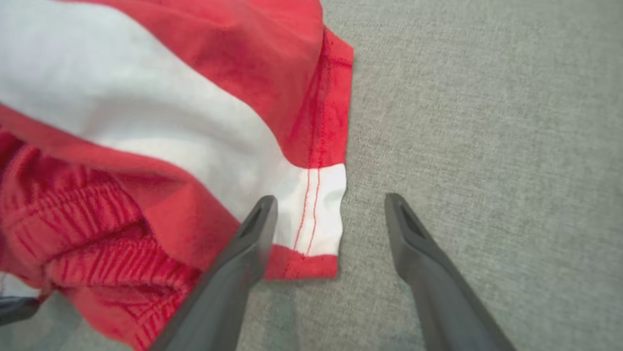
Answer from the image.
Find the depth of the garment near [309, 149]. Answer in metres. Answer in JSON. Answer: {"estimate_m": 0.126}
Given 0.05m, is point [522, 93] nearer the camera than that? Answer in JSON. Answer: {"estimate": false}
Camera-to-point [575, 310] range, in metres? Answer in JSON. Answer: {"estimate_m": 0.078}
Who is nearer to the camera, point [248, 111] or point [384, 142]? Answer in JSON. Answer: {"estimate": "point [248, 111]"}
Which sits closer to the camera, point [572, 25] or point [219, 150], in this frame? Answer in JSON. Answer: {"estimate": "point [219, 150]"}
Could you work out the distance between point [219, 150] and the garment near [309, 149], in metres? Answer in JSON. Answer: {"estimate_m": 0.047}
Checking: how far is point [240, 166] from my camera right now, in metres? Answer in JSON. Answer: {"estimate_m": 0.094}
